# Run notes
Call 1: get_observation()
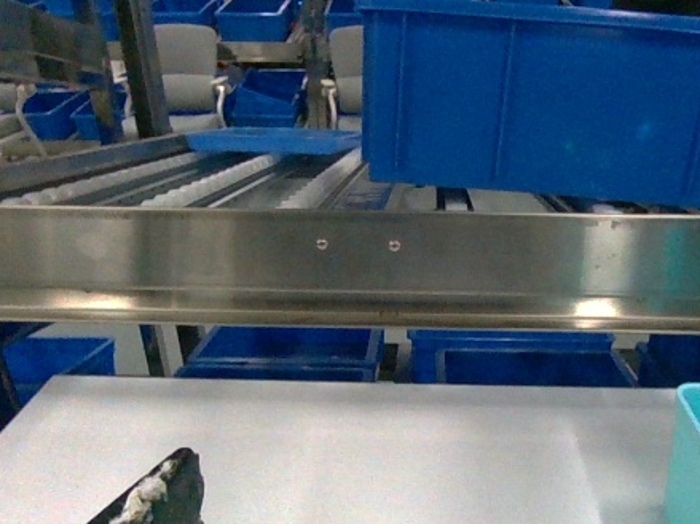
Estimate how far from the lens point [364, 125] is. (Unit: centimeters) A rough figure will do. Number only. 64
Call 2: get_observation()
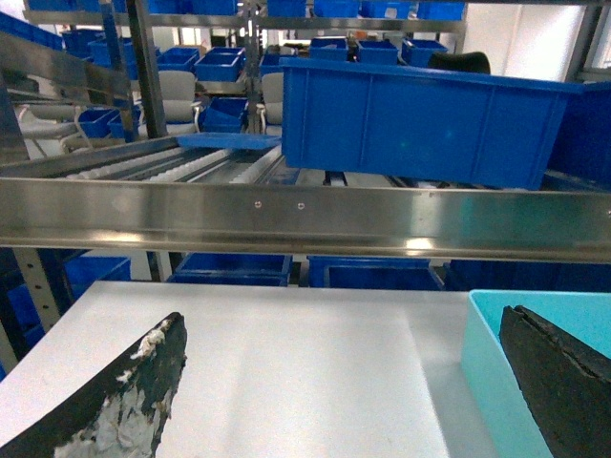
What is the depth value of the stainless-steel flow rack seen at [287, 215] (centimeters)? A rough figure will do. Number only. 50
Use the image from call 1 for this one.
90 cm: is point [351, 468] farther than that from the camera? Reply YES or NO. NO.
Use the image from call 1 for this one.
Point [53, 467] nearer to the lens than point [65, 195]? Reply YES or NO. YES.
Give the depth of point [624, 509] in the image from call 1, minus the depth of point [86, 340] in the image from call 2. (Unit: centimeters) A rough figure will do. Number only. -7
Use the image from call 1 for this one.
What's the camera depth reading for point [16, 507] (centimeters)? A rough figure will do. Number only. 49
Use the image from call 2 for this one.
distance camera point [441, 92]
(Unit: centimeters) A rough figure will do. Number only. 61
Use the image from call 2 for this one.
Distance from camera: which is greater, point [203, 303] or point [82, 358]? point [203, 303]
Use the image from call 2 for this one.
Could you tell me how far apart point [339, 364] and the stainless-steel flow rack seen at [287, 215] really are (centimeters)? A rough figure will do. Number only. 20
